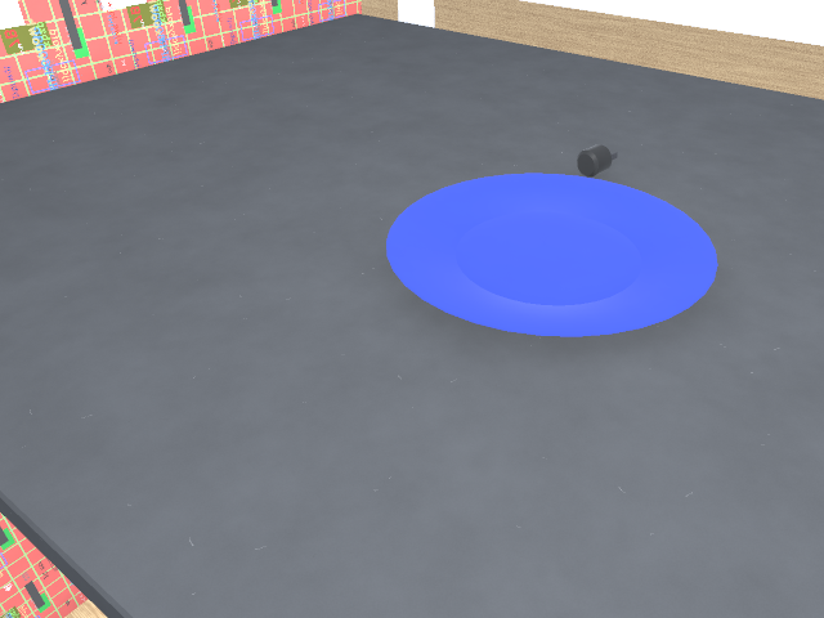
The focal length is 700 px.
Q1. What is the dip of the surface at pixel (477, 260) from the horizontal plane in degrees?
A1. 0

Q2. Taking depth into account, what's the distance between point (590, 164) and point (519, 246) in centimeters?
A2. 16.5

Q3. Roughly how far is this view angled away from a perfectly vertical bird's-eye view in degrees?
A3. 56

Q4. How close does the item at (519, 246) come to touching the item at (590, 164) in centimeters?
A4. 3.3

